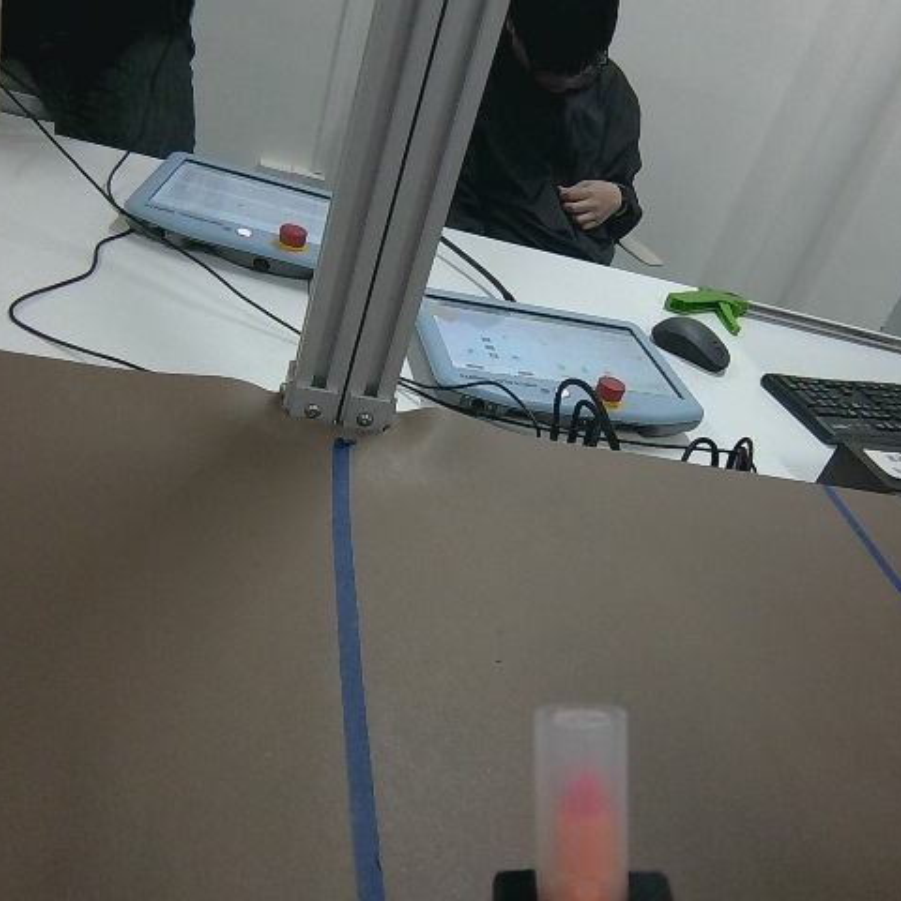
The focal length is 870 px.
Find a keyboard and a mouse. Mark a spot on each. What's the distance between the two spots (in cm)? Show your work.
Keyboard: pixel (839, 412), depth ~ 110.1 cm
Mouse: pixel (680, 336), depth ~ 112.5 cm
Difference in the image plane ~ 22.0 cm
Depth difference = 112.5 - 110.1 = 2.4 cm
Distance = sqrt(difference in the image plane**2 + depth difference**2) = sqrt(22.0**2 + 2.4**2) = 22.1 cm
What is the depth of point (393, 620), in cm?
43.5
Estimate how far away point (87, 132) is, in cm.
118.6
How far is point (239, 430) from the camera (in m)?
0.518
